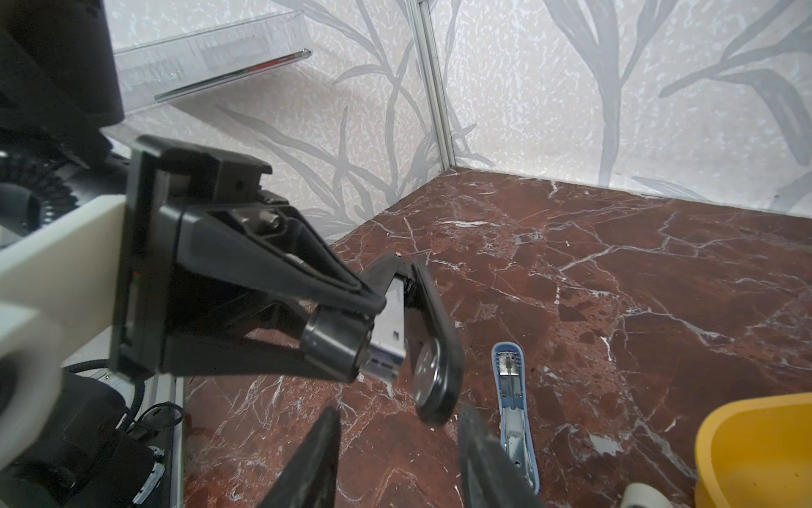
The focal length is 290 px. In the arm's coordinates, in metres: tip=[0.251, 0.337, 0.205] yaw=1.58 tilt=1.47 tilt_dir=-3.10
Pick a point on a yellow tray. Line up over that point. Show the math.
Yellow tray: at (734, 468)
Going straight down, the gripper lands: below the picture
Error right in the picture ~ 0.172 m
Error up in the picture ~ 0.029 m
Picture right, in the arm's axes = (cos(yaw), sin(yaw)) = (cos(1.58), sin(1.58)) = (-0.009, 1.000)
Picture up, in the arm's axes = (-sin(yaw), cos(yaw)) = (-1.000, -0.009)
Move = error right * picture right + error up * picture up = 0.172 * (-0.009, 1.000) + 0.029 * (-1.000, -0.009) = (-0.031, 0.172) m
Goal = tip + move = (0.251, 0.337) + (-0.031, 0.172) = (0.220, 0.509) m
Length of the move = sqrt((-0.031)**2 + 0.172**2) = 0.175 m
Lined up to begin with (within 0.02 m)? 0.175 >= 0.02, so no
